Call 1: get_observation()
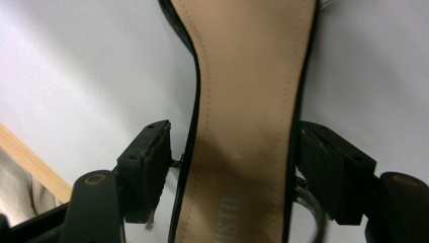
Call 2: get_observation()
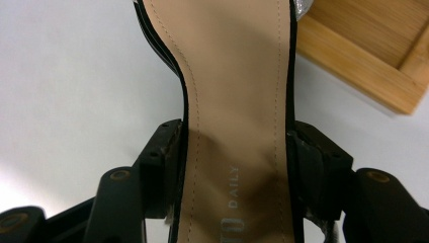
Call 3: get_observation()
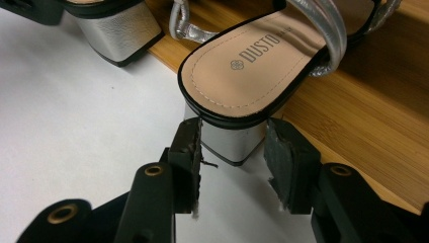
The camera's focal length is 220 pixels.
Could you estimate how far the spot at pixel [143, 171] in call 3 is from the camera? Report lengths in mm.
66

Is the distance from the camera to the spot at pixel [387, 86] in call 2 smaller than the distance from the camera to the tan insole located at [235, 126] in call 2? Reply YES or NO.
NO

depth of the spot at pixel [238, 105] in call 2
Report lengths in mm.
78

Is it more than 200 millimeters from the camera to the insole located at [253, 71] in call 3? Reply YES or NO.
NO

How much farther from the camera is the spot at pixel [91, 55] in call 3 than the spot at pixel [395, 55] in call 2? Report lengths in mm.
61

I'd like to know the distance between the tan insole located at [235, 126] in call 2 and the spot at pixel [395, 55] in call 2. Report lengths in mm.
131

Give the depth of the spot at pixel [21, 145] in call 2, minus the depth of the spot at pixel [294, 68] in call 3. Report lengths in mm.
61

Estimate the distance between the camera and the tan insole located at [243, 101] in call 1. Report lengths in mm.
98

